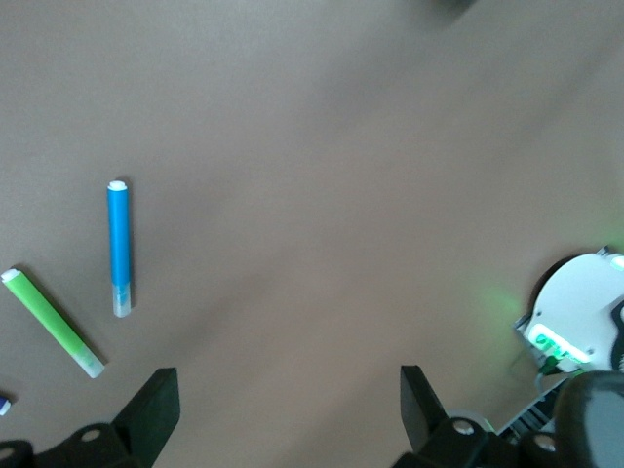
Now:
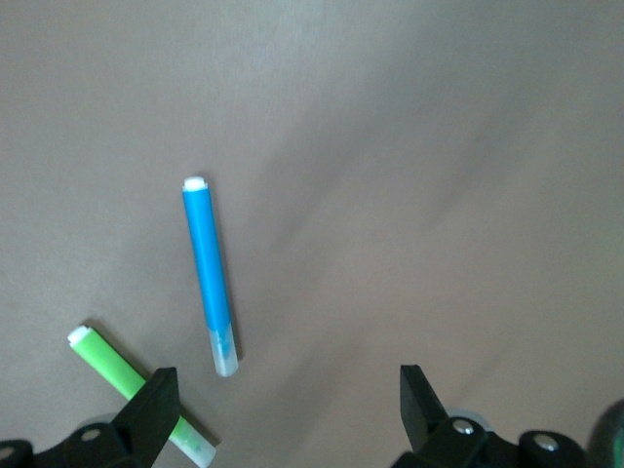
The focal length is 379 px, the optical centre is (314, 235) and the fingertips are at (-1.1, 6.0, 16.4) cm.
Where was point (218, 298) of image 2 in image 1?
[123, 265]
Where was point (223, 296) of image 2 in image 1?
[127, 264]
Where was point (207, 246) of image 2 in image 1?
[120, 229]
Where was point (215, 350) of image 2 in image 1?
[115, 298]
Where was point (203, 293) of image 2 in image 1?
[112, 259]
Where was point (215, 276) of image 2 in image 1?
[123, 249]
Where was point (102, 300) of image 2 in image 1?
[32, 253]
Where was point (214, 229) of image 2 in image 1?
[128, 217]
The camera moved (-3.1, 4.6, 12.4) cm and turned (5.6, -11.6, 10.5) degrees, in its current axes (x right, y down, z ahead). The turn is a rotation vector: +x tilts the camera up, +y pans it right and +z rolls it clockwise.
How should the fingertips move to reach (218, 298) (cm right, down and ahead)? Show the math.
Same point in image 1: (123, 265)
Lens distortion: small
With the camera's turn undone = (123, 265) rotated by (-5.6, 11.6, -10.5) degrees = (220, 325)
Shift in y = 325 - 298 = 27 px
Pixels from centre = 325 - 235 = 90 px
Depth = (focal length * move down - pixels from centre * move ahead) / shift = (379 * 4.6 - 90 * 12.4) / 27 = (1743.4 - 1116) / 27 = 627.4 / 27 = 23.2 cm
Right of the camera = (x - centre x) * depth / focal length = (218 - 314) * 23.2 / 379 = -5.9 cm
Down from the camera = (y - centre y) * depth / focal length = (298 - 235) * 23.2 / 379 = 3.9 cm
From the fingertips = (right, down, depth) - fingertips = (-5.9, 3.9, 23.2) - (-1.1, 6.0, 16.4) = (-4.8, -2.1, 6.8) cm
Between the fingers? no
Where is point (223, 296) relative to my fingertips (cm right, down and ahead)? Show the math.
Same point in image 1: (127, 264)
Lens distortion: small
With the camera's turn undone = (127, 264) rotated by (-5.6, 11.6, -10.5) degrees = (223, 323)
Shift in y = 323 - 296 = 27 px
Pixels from centre = 323 - 235 = 88 px
Depth = (focal length * move down - pixels from centre * move ahead) / shift = (379 * 4.6 - 88 * 12.4) / 27 = (1743.4 - 1091.2) / 27 = 652.2 / 27 = 24.2 cm
Right of the camera = (x - centre x) * depth / focal length = (223 - 314) * 24.2 / 379 = -5.8 cm
Down from the camera = (y - centre y) * depth / focal length = (296 - 235) * 24.2 / 379 = 3.9 cm
From the fingertips = (right, down, depth) - fingertips = (-5.8, 3.9, 24.2) - (-1.1, 6.0, 16.4) = (-4.7, -2.1, 7.8) cm
Between the fingers? no
